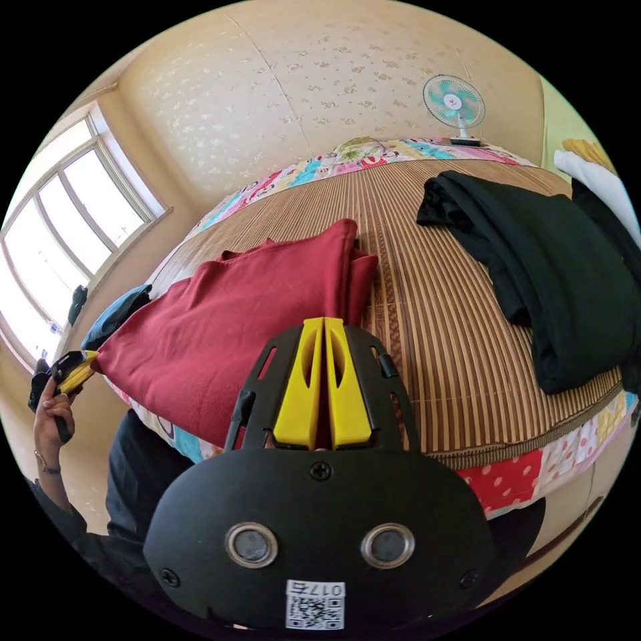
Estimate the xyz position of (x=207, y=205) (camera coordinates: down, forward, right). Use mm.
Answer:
(-1333, 1581, -1231)

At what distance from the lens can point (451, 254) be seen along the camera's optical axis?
221mm

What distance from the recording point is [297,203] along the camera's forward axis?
572 millimetres

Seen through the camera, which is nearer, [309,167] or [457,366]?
[457,366]

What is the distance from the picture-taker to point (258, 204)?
0.765 m

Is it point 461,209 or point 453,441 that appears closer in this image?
point 453,441

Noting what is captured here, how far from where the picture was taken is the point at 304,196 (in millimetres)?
590

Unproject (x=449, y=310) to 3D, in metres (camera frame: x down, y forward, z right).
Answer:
(-0.019, 0.177, 0.145)

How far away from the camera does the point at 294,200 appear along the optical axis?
602mm

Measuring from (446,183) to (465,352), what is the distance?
0.274 m

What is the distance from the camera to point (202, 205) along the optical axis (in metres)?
1.571

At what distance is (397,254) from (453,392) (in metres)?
0.206

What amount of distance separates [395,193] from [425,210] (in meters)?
0.189

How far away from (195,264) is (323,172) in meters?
0.778

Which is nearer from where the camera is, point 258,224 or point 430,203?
point 430,203

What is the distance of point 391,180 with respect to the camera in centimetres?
45.7

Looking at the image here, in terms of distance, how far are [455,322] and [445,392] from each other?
7.6 cm

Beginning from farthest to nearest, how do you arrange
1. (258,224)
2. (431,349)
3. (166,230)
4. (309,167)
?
(166,230) → (309,167) → (258,224) → (431,349)

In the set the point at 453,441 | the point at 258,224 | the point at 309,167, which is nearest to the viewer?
the point at 453,441

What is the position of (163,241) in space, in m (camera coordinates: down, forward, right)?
(-0.872, 1.385, -1.580)

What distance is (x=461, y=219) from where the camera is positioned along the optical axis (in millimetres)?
210

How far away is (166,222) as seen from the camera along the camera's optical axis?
4.470ft

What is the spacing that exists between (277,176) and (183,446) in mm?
1637
